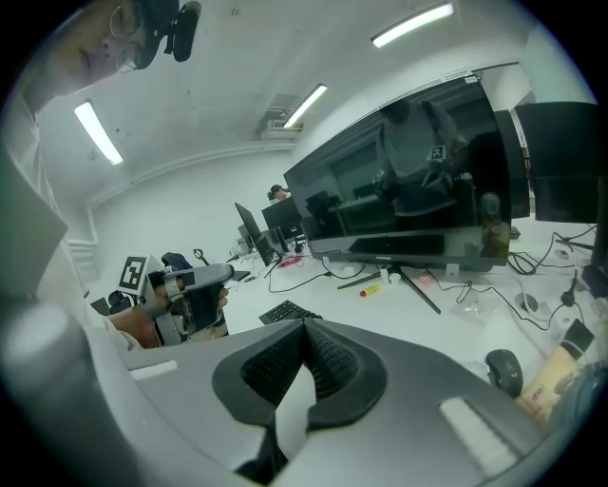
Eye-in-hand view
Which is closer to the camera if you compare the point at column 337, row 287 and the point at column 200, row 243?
The point at column 337, row 287
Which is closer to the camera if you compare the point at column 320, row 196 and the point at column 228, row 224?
The point at column 320, row 196
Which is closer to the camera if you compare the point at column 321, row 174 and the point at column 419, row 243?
The point at column 419, row 243
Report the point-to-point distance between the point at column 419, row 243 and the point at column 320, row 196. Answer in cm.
Around 32.5 cm
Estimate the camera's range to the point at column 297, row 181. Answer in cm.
Around 51.3 cm
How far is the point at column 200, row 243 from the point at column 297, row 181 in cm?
Around 314.9 cm
